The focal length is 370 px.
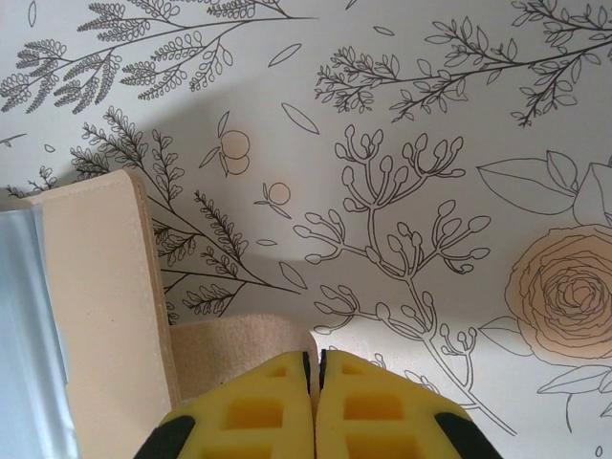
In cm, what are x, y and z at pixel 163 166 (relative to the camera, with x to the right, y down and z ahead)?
(-4.7, -2.0, 12.1)

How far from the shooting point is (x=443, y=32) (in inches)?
3.87

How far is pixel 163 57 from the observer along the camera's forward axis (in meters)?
0.115

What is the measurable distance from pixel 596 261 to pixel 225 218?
0.106 m

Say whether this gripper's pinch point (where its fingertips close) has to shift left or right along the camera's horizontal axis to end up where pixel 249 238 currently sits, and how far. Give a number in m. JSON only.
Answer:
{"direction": "left", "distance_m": 0.020}

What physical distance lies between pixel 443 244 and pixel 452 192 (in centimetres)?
1.5

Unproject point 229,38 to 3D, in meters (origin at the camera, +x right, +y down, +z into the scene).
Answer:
(-0.024, -0.057, 0.110)

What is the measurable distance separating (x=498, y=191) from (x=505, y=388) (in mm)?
58

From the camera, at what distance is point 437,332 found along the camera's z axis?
11.1 cm

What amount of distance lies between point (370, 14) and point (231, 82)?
0.044 m

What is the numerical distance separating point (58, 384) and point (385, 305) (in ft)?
0.377

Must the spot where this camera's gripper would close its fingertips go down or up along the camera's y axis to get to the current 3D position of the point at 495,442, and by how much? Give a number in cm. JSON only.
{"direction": "down", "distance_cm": 2.9}

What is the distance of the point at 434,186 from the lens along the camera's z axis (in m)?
0.105

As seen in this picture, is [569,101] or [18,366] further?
[18,366]

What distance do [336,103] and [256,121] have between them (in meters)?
0.024

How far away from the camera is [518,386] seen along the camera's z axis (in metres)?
0.108

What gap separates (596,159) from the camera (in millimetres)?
96

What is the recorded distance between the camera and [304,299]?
0.386ft

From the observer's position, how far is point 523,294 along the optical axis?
0.342 ft

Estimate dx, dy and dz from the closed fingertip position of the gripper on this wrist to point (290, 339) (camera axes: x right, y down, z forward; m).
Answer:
(-0.007, -0.001, 0.024)

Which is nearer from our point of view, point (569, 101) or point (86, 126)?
point (569, 101)

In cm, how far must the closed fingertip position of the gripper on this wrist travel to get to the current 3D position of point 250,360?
3.1

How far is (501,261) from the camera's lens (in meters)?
0.104

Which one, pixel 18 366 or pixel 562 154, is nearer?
pixel 562 154

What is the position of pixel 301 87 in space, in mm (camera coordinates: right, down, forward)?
(-2, -41, 108)
